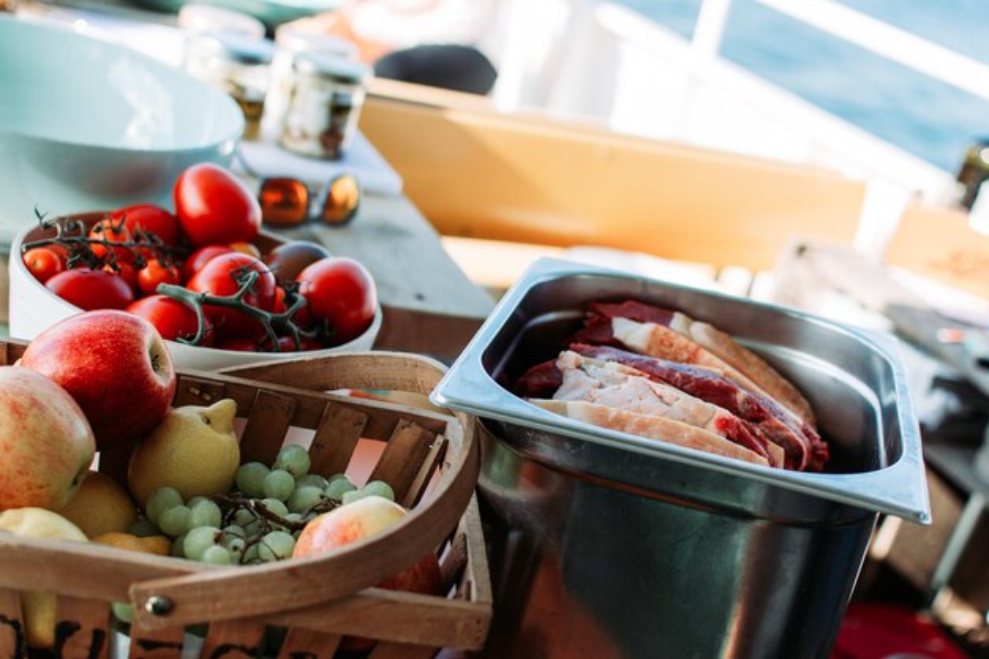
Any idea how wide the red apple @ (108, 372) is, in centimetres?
roughly 7.9 cm

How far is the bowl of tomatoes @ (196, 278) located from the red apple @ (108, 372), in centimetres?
roughly 18.6 cm

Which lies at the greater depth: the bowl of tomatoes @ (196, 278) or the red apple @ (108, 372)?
the bowl of tomatoes

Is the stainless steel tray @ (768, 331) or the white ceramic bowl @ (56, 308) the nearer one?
the white ceramic bowl

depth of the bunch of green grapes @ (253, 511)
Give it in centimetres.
roughly 86.5 cm

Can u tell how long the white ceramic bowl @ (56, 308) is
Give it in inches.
roughly 9.0 in

